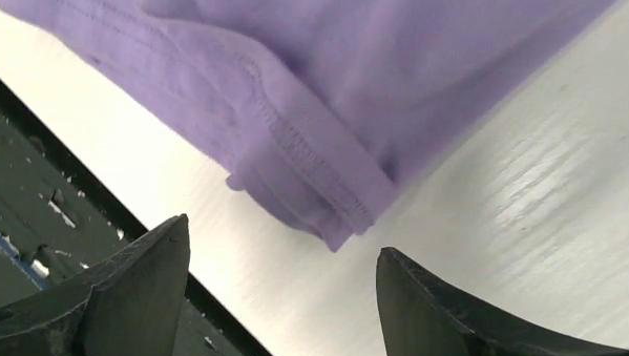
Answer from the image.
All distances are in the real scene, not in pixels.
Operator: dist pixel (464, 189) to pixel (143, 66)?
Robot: About 13.3 cm.
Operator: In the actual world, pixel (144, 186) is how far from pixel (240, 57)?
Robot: 7.8 cm or so.
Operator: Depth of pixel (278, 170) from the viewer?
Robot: Its depth is about 16.6 cm.
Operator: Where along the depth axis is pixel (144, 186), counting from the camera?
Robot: Approximately 20.1 cm.
